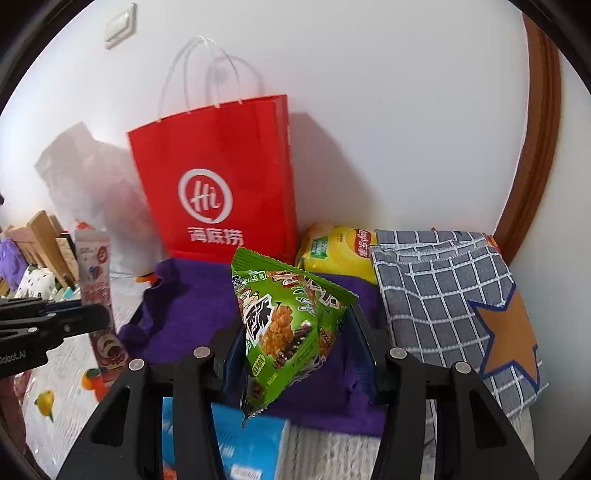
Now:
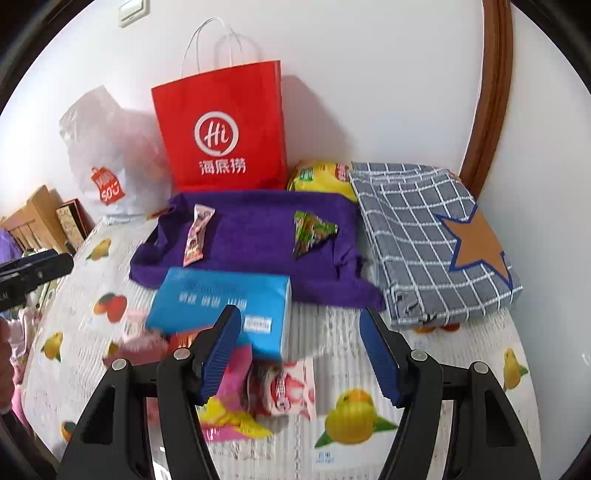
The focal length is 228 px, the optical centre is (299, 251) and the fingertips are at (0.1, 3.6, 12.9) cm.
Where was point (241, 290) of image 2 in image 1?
[228, 433]
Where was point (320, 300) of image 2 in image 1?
[323, 429]
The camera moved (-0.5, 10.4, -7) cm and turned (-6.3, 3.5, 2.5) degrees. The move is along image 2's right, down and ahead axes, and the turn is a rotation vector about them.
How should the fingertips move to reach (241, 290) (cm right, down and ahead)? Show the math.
Same point in image 1: (228, 433)
Lens distortion: too large to triangulate
Depth by eye ~ 22.6 cm
Right of the camera ~ -6.0 cm
Down from the camera ~ 4.0 cm
From the fingertips = (right, down, depth) - fingertips = (-6.0, 4.0, 22.6) - (0.1, 3.6, 12.9) = (-6.1, 0.4, 9.7) cm
Would closing now pinch that exact spot? no
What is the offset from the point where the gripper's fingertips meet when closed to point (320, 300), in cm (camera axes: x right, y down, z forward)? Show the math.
Same point in image 1: (323, 429)
Lens distortion: too large to triangulate
Depth by eye ~ 27.5 cm
Right of the camera = (x - centre x) * depth / focal length = (320 - 299) * 27.5 / 228 = 2.5 cm
Down from the camera = (y - centre y) * depth / focal length = (300 - 251) * 27.5 / 228 = 5.9 cm
From the fingertips = (right, down, depth) - fingertips = (2.5, 5.9, 27.5) - (0.1, 3.6, 12.9) = (2.4, 2.3, 14.6) cm
Would closing now pinch that exact spot? no
